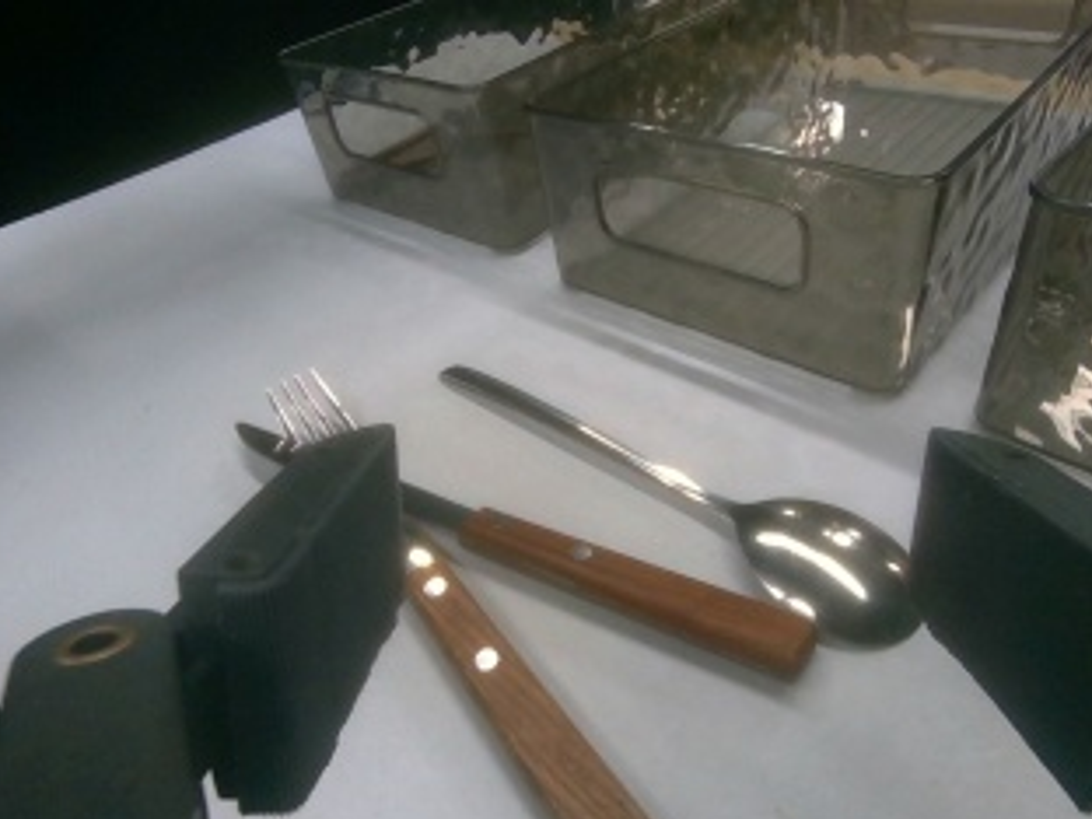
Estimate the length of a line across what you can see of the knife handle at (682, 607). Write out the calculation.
Real size ≈ 9.8 cm
Endpoints: (458, 531), (809, 651)
Apparent size = sqrt((809 - 458)^2 + (651 - 531)^2) = 371 px
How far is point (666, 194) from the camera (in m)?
0.264
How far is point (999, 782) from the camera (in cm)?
15.9
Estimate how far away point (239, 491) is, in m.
0.256
